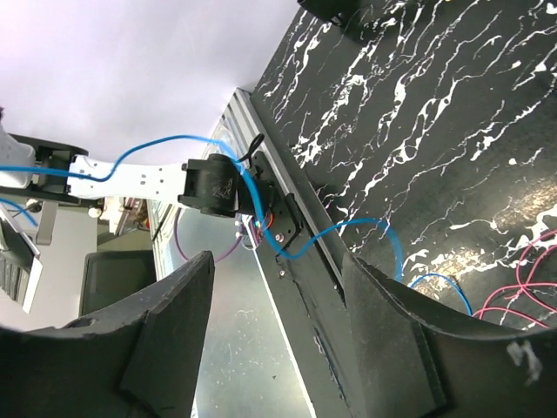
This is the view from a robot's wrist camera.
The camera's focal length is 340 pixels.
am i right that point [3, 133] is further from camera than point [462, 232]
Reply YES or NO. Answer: YES
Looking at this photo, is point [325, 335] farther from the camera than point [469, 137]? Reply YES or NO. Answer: YES
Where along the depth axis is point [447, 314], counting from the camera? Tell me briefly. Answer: The camera depth at point [447, 314] is 0.077 metres.
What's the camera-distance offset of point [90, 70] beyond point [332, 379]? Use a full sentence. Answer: In this image, point [90, 70] is behind point [332, 379] by roughly 0.216 metres.
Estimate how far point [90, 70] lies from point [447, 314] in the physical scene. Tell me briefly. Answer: Going straight from point [447, 314] to point [90, 70] covers 0.742 metres.
